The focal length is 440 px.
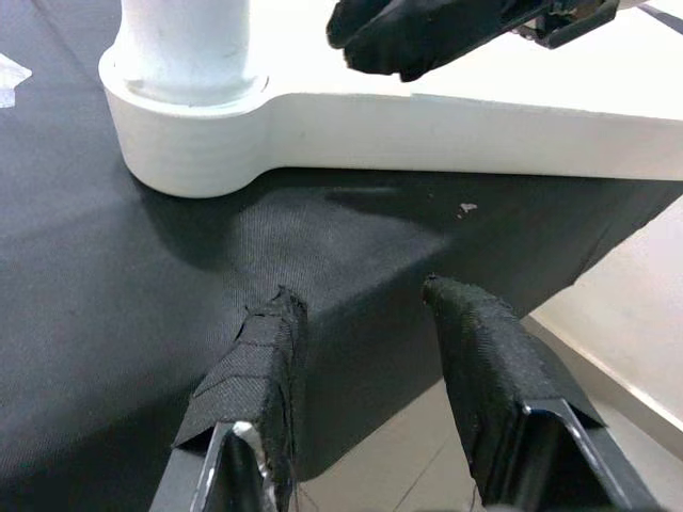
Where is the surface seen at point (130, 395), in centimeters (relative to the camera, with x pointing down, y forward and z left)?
(3.8, 11.5, 5.7)

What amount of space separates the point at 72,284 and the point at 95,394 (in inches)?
1.41

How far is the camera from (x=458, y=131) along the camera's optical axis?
186mm

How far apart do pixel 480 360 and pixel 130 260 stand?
0.376 feet

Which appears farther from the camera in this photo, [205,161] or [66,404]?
[205,161]

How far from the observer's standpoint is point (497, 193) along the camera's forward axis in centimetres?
20.6

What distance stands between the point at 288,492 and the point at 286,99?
129 mm

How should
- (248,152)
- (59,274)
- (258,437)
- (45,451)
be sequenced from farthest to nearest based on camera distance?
(248,152), (59,274), (45,451), (258,437)

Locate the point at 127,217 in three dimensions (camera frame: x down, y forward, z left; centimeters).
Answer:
(-1.3, 15.2, 7.6)

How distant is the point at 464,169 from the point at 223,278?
0.397 ft

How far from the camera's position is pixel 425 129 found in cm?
18.0

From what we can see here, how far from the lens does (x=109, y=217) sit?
15.0 centimetres

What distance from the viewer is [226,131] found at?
0.493ft

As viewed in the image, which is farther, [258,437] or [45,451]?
[45,451]

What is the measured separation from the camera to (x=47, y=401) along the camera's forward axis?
108mm

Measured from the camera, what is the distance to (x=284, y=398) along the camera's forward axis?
73mm

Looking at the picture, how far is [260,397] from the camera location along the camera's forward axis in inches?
2.57

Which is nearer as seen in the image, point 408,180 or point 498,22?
point 498,22

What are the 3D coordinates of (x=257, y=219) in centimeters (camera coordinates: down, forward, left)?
(-1.3, 17.1, 3.4)

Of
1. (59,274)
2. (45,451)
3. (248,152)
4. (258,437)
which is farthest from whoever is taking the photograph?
(248,152)

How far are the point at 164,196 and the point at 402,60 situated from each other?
0.325ft

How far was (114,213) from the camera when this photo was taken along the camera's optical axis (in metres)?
0.151

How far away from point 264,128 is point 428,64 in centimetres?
6.3
